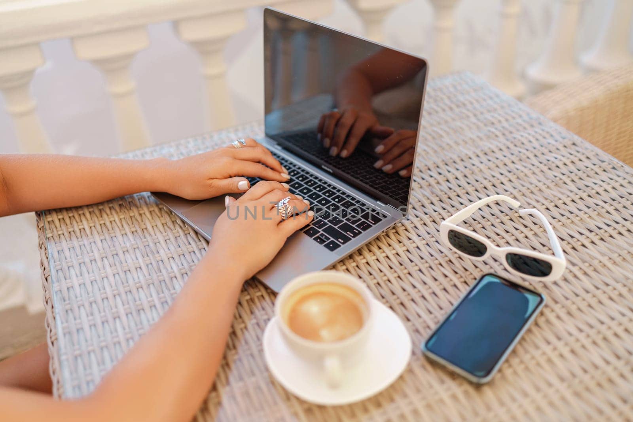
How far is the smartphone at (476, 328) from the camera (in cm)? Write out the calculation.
Edge pixels: (514, 282), (451, 369)
Actual size across the view ~ 11.4 cm
Size in pixels = sqrt((514 - 451)**2 + (369 - 282)**2) = 107 px
Focal length ~ 510 px
Distance from the camera = focal length * actual size / size in pixels = 510 * 11.4 / 107 = 54.3 cm
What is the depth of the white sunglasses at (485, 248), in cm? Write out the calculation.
Edge pixels: (440, 223), (566, 267)
Actual size across the view ~ 16.1 cm
Size in pixels = sqrt((566 - 440)**2 + (267 - 223)**2) = 133 px
Distance from the camera = focal length * actual size / size in pixels = 510 * 16.1 / 133 = 61.7 cm
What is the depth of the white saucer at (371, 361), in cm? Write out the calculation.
Edge pixels: (267, 367), (412, 343)
Actual size across the view ~ 14.4 cm
Size in pixels = sqrt((412 - 267)**2 + (367 - 343)**2) = 147 px
Distance from the camera = focal length * actual size / size in pixels = 510 * 14.4 / 147 = 50.0 cm
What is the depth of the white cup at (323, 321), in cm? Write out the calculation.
Edge pixels: (332, 270), (332, 384)
Actual size across the view ~ 10.5 cm
Size in pixels = 384 - 270 = 114 px
Distance from the camera = focal length * actual size / size in pixels = 510 * 10.5 / 114 = 47.0 cm
